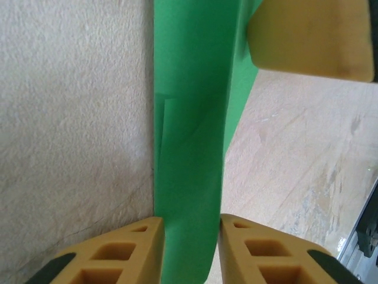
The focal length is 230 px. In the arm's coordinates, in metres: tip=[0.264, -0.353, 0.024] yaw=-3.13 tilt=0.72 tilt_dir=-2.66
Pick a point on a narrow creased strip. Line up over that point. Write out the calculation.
Narrow creased strip: pixel (192, 148)
Where the gripper would land: (188, 224)
Offset right in the image ≈ -0.002 m
Offset up in the image ≈ 0.032 m
Image right, in the arm's axes = (cos(yaw), sin(yaw)) = (cos(-3.13), sin(-3.13)) = (-1.000, -0.012)
Image up, in the arm's axes = (-sin(yaw), cos(yaw)) = (0.012, -1.000)
Move = offset right × image right + offset up × image up = -0.002 × (-1.000, -0.012) + 0.032 × (0.012, -1.000) = (0.002, -0.032) m
New position = tip + move = (0.264, -0.353) + (0.002, -0.032) = (0.266, -0.385) m
Distance to move = √(0.002² + (-0.032)²) = 0.032 m
Lined up to begin with (within 0.02 m)? 0.032 ≥ 0.02, so no
